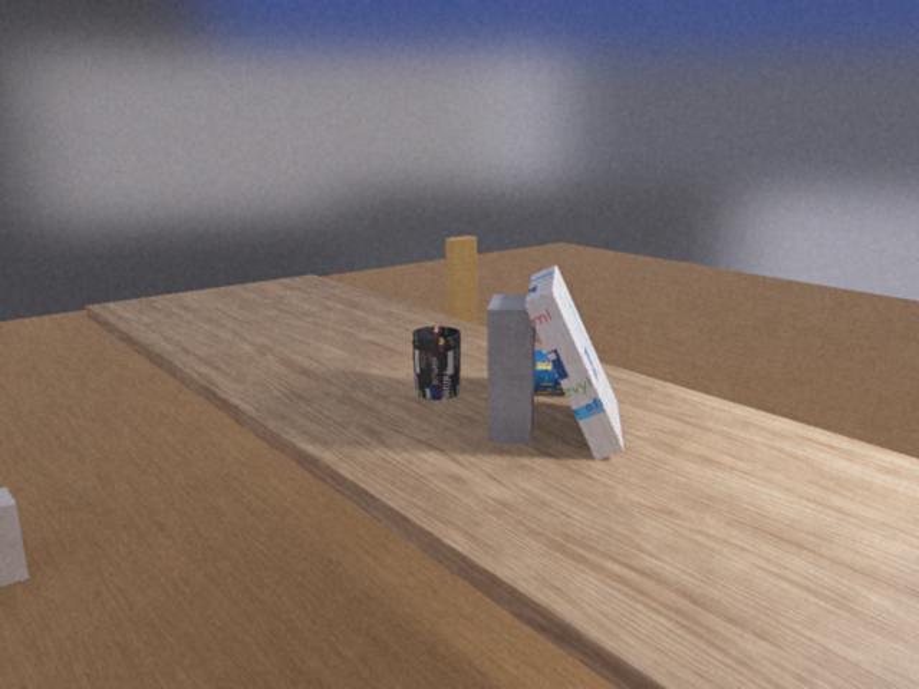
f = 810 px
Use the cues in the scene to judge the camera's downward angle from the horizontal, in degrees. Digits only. 16
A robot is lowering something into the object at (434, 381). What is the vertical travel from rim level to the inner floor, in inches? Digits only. 3.6
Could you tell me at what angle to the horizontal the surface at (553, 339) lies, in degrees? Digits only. 90
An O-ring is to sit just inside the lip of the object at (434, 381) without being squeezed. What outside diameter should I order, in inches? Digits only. 2.8
